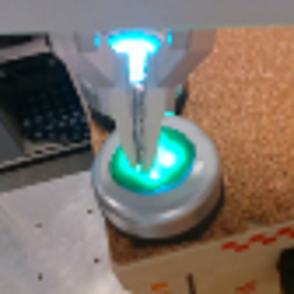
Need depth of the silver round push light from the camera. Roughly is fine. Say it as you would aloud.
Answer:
Seventeen centimetres.
